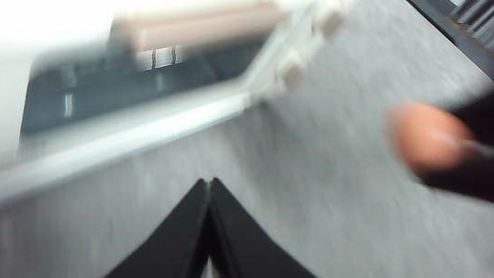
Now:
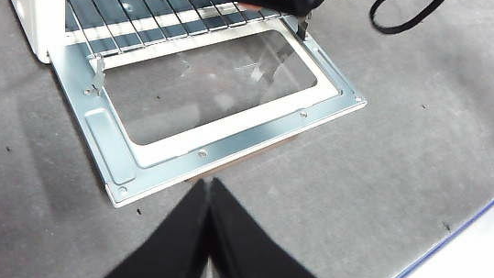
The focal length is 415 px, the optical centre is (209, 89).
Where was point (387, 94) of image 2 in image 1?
[358, 193]
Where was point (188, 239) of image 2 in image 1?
on the gripper
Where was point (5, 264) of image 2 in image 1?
out of view
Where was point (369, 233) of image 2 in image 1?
out of view
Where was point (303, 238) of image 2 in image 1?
out of view
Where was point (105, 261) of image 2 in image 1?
out of view
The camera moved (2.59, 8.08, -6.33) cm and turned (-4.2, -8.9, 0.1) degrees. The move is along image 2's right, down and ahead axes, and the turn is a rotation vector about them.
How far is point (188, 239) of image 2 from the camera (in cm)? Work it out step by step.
Match in image 1: it moves with the camera, so can't triangulate
Depth: about 8.8 cm
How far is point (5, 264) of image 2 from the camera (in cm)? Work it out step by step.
Match in image 1: out of view, so can't triangulate
Depth: about 30.8 cm
